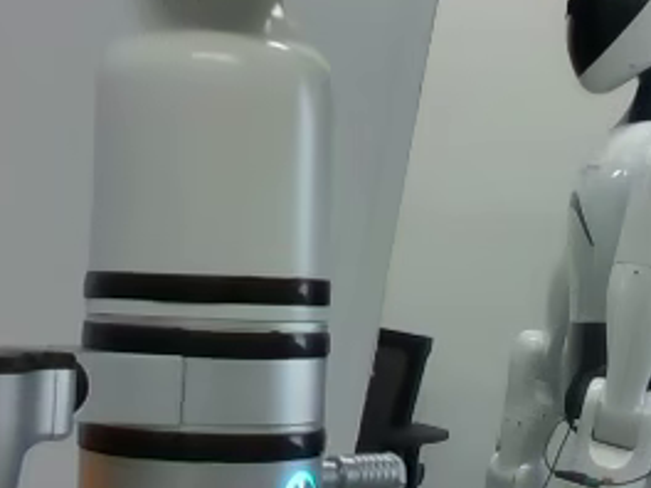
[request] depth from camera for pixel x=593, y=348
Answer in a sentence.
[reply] The camera is 201 cm from pixel x=593, y=348.
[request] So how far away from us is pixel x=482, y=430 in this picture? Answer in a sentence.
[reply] The camera is 280 cm from pixel x=482, y=430.
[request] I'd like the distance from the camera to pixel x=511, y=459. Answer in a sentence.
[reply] It's 232 cm away.
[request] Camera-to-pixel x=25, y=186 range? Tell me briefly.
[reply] Roughly 84 cm from the viewpoint.
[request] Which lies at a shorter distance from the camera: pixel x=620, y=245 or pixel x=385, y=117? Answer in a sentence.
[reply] I'd say pixel x=385, y=117.
